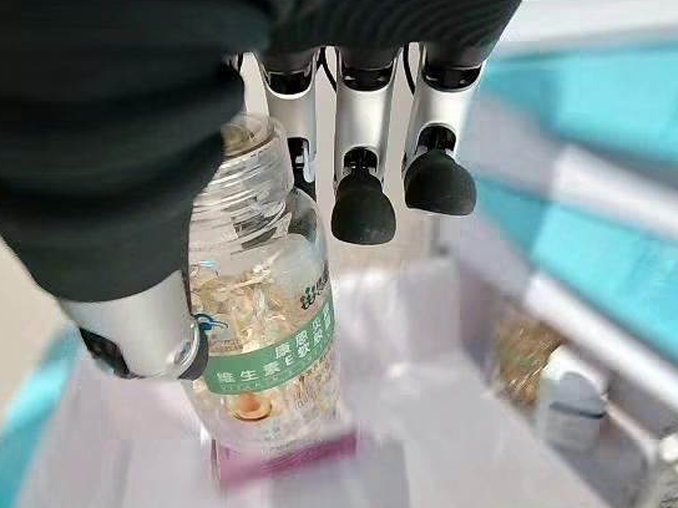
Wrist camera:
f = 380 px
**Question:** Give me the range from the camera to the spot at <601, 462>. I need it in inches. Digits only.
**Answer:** 10.4

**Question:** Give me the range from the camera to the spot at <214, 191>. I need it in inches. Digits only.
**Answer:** 3.4

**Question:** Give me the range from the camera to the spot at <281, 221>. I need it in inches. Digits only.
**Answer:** 3.9

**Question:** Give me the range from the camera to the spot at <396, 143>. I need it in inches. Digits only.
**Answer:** 23.3

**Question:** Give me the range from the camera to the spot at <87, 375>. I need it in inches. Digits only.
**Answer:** 9.3

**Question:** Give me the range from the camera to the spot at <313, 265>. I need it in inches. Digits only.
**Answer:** 4.3

